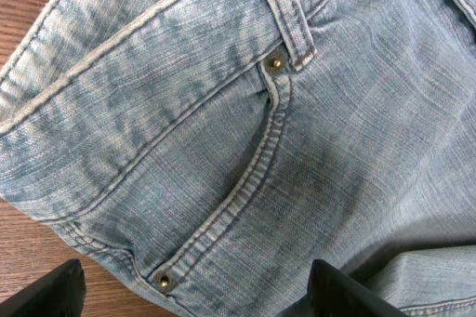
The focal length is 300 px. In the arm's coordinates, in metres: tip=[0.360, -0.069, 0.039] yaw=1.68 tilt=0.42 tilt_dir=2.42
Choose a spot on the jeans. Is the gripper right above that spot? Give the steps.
Jeans: pixel (232, 138)
Going straight down, the gripper lands at: (163, 220)
Offset right in the picture ≈ 0.033 m
Offset up in the picture ≈ 0.039 m
Picture right, in the arm's axes = (cos(yaw), sin(yaw)) = (cos(1.68), sin(1.68)) = (-0.109, 0.994)
Picture up, in the arm's axes = (-sin(yaw), cos(yaw)) = (-0.994, -0.109)
Move = offset right × picture right + offset up × picture up = 0.033 × (-0.109, 0.994) + 0.039 × (-0.994, -0.109) = (-0.042, 0.029) m
Target = tip + move = (0.360, -0.069) + (-0.042, 0.029) = (0.318, -0.040) m
Length of the move = √((-0.042)² + 0.029²) = 0.051 m
Lined up (within 0.02 m)? 0.051 ≥ 0.02, so no
